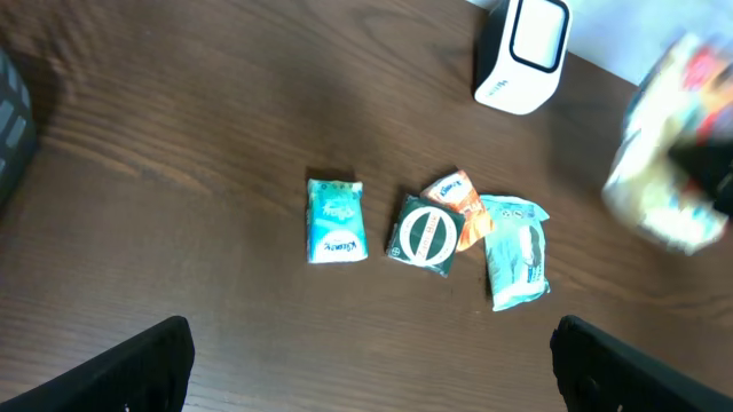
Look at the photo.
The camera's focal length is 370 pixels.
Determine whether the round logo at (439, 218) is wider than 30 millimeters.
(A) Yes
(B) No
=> A
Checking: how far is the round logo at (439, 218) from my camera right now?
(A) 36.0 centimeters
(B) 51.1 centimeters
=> A
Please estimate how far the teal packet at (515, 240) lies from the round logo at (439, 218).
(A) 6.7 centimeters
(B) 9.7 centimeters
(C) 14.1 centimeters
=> B
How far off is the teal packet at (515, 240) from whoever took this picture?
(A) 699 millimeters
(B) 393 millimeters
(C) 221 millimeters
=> B
